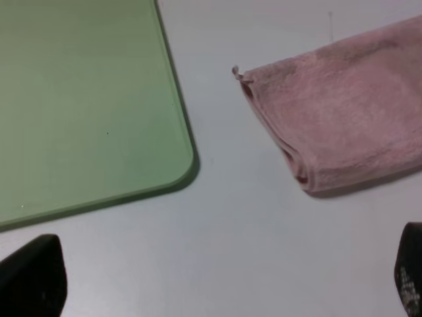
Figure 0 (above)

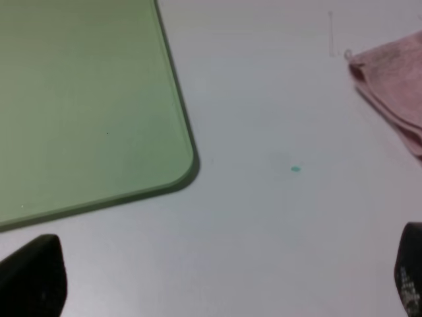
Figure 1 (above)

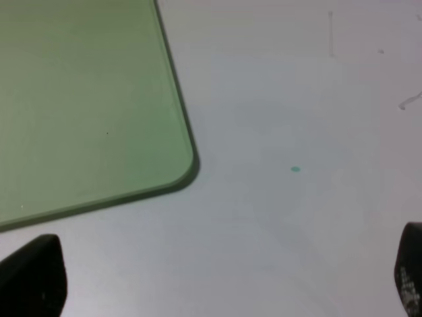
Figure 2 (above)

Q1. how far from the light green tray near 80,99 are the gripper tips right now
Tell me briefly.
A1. Around 39.3 cm to the light green tray near 80,99.

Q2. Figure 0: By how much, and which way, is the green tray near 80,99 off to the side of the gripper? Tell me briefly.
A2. Approximately 15.8 cm left.

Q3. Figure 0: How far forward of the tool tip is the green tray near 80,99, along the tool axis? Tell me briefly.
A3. About 35.9 cm along the axis.

